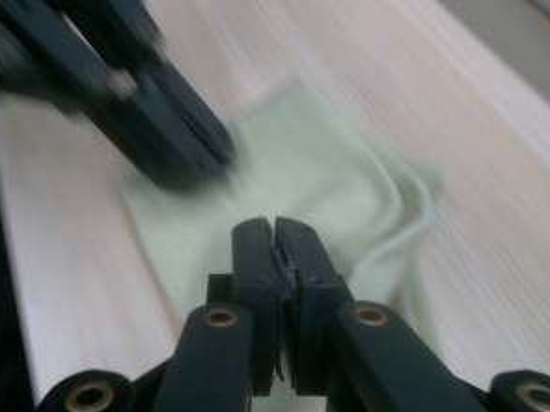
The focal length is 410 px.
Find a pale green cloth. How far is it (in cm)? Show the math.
Position in the image: (314, 174)
Edges: (125, 189), (432, 217)
Apparent size = sqrt((432 - 125)^2 + (217 - 189)^2) = 308 px
Real size ≈ 11.3 cm
Depth = focal length * real size / apparent size = 410 * 11.3 / 308 = 15.0 cm
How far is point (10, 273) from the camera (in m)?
0.234
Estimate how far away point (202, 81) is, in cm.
18.0
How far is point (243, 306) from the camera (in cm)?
7.2
